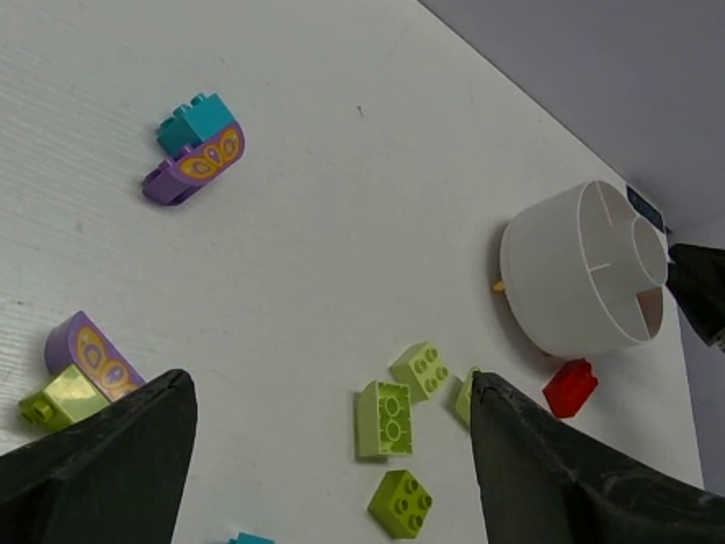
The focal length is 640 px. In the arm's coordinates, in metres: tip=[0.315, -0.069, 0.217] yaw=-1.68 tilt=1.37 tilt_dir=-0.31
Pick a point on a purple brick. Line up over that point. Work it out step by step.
Purple brick: pixel (77, 343)
Spot straight below the gripper: (31, 480)
Offset right in the image ≈ -0.002 m
Offset up in the image ≈ 0.056 m
Image right, in the arm's axes = (cos(yaw), sin(yaw)) = (cos(-1.68), sin(-1.68)) = (-0.109, -0.994)
Image up, in the arm's axes = (-sin(yaw), cos(yaw)) = (0.994, -0.109)
Move = offset right × image right + offset up × image up = -0.002 × (-0.109, -0.994) + 0.056 × (0.994, -0.109) = (0.056, -0.004) m
New position = tip + move = (0.315, -0.069) + (0.056, -0.004) = (0.371, -0.073) m
Length of the move = √(0.056² + (-0.004)²) = 0.056 m
Lined up already (within 0.02 m)? 0.056 ≥ 0.02, so no
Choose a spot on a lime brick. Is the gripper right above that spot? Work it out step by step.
Lime brick: pixel (400, 503)
Spot straight below the gripper: (31, 480)
Offset right in the image ≈ 0.216 m
Offset up in the image ≈ 0.007 m (as if seen from straight overhead; perspective puts the point's pixel below the landing spot)
Image right, in the arm's axes = (cos(yaw), sin(yaw)) = (cos(-1.68), sin(-1.68)) = (-0.109, -0.994)
Image up, in the arm's axes = (-sin(yaw), cos(yaw)) = (0.994, -0.109)
Move = offset right × image right + offset up × image up = 0.216 × (-0.109, -0.994) + 0.007 × (0.994, -0.109) = (-0.017, -0.215) m
New position = tip + move = (0.315, -0.069) + (-0.017, -0.215) = (0.298, -0.284) m
Length of the move = √((-0.017)² + (-0.215)²) = 0.216 m
Lined up (within 0.02 m)? 0.216 ≥ 0.02, so no
